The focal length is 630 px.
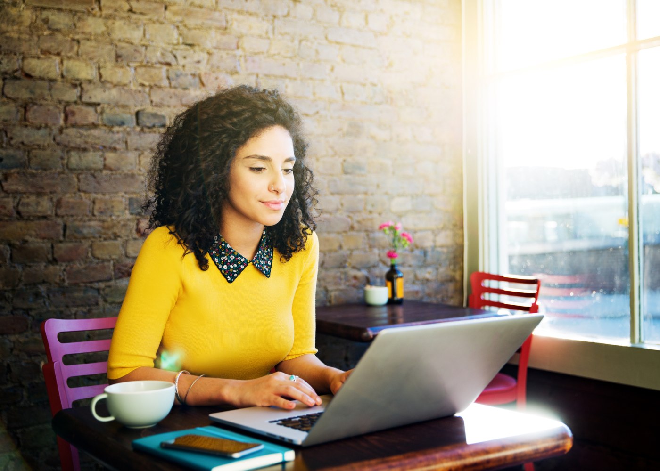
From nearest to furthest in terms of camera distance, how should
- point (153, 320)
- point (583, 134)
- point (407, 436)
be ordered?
1. point (407, 436)
2. point (153, 320)
3. point (583, 134)

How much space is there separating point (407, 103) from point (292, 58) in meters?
0.75

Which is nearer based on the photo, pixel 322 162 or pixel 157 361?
pixel 157 361

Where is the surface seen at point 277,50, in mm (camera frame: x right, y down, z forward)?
(-264, -941, 3215)

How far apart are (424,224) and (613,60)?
51.2 inches

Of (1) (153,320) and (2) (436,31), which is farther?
(2) (436,31)

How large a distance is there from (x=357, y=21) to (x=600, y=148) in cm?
144

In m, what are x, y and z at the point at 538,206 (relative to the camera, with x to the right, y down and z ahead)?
(1.15, -0.16, 3.49)

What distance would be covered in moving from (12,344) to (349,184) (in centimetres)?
179

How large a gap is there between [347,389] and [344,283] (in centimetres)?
253

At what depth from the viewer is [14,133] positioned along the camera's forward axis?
257cm

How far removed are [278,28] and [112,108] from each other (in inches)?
37.7

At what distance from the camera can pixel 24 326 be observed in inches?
102

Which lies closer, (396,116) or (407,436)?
(407,436)

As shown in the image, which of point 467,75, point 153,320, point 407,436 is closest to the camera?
point 407,436

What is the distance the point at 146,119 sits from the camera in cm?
286

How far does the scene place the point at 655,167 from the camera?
288 centimetres

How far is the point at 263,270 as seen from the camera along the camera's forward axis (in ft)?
5.38

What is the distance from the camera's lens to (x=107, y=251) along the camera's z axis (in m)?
2.77

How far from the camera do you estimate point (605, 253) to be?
3.12 m

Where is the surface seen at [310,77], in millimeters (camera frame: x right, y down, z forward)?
(-100, -826, 3311)

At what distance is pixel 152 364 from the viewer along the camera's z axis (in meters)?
1.44

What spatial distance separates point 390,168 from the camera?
141 inches
